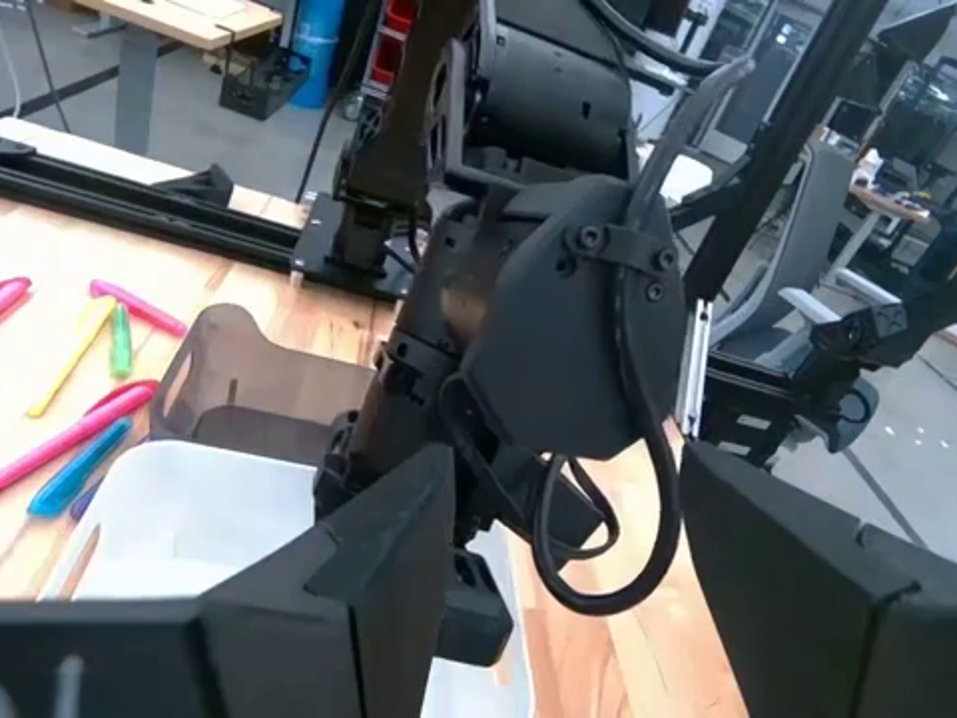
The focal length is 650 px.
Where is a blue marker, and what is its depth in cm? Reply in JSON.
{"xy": [62, 487], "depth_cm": 35.7}
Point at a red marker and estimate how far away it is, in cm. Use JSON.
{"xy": [0, 298], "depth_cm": 46.3}
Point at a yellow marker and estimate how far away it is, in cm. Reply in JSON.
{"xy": [98, 308], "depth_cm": 49.8}
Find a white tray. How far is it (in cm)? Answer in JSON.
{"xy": [196, 509], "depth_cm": 33.6}
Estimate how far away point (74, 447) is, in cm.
39.1
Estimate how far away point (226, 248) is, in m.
0.634
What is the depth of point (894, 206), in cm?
448.6
